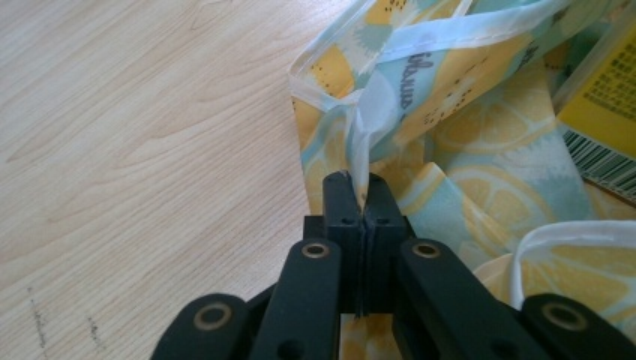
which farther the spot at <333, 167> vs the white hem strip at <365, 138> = the spot at <333, 167>
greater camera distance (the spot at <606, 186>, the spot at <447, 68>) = the spot at <606, 186>
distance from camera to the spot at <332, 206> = 8.6 cm
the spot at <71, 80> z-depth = 19.8 cm
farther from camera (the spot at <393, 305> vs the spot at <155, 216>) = the spot at <155, 216>
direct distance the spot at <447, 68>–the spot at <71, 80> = 22.0 cm
